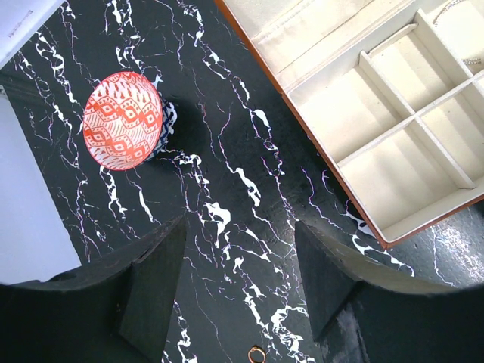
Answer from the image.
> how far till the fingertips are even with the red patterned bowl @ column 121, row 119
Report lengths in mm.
236 mm in the pointing direction.
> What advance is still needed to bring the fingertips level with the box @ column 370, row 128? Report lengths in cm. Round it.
16 cm in the pointing direction.
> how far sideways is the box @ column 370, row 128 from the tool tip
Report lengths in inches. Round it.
I'd say 5 in to the right.
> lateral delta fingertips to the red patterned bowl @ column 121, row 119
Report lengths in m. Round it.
Roughly 0.16 m to the left.
